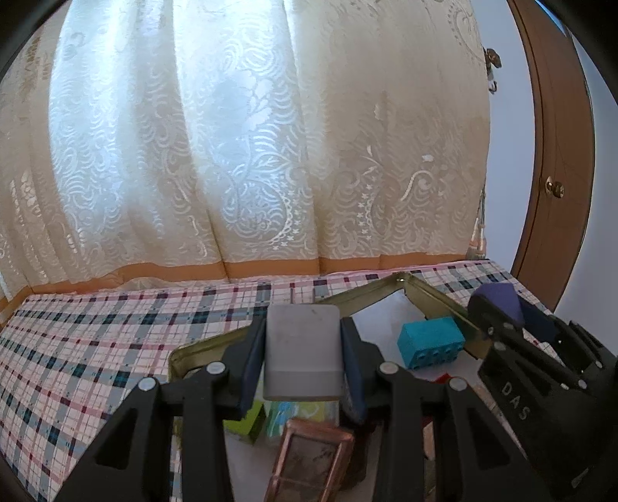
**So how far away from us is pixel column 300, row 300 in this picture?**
12.3 inches

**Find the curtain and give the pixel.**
column 240, row 147

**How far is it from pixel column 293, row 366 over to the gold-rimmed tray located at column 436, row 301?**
8.5 inches

